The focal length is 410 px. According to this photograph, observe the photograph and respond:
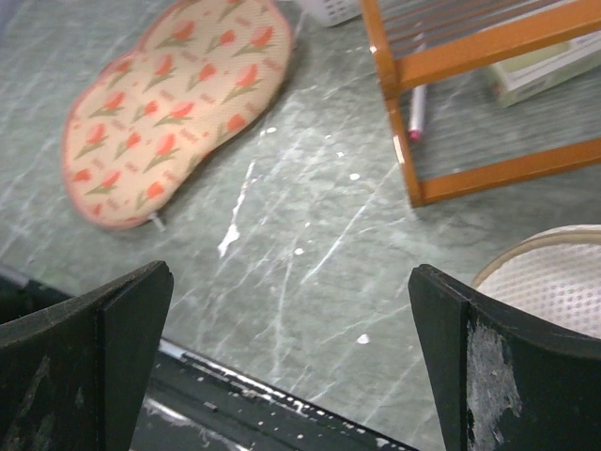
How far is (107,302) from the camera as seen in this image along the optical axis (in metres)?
0.104

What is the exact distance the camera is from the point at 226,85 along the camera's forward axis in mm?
447

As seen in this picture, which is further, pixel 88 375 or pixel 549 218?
pixel 549 218

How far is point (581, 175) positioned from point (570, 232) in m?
0.161

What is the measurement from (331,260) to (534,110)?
0.770 feet

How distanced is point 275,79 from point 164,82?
13.7 centimetres

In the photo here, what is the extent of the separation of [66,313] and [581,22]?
0.924 ft

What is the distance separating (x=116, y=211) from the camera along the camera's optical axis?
45.8 centimetres

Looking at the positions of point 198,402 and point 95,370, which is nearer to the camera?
point 95,370

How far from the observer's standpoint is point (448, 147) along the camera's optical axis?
0.387 m

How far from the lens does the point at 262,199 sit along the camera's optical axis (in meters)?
0.441

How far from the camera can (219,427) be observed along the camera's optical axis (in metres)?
0.405

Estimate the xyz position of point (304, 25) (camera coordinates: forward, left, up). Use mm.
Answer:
(469, -5, 231)

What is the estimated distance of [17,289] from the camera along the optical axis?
0.512m

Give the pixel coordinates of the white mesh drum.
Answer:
(594, 281)

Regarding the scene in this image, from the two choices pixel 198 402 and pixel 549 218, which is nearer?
pixel 549 218

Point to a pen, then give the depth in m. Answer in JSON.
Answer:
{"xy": [415, 113], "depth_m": 0.379}

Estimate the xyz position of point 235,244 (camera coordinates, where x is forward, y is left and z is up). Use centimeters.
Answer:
(44.1, 7.0, -2.1)

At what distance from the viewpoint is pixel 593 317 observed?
0.217 metres
